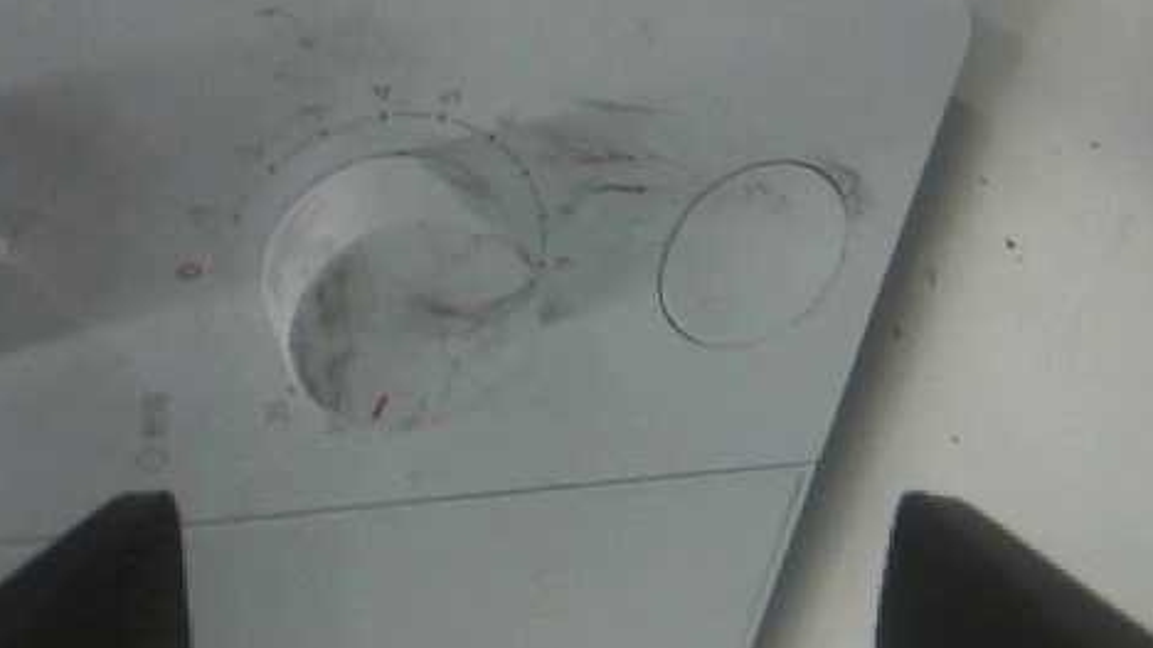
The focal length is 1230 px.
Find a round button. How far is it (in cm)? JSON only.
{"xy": [757, 250], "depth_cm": 20.8}
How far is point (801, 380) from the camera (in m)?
0.228
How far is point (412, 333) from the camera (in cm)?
17.2
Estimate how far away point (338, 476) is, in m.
0.201
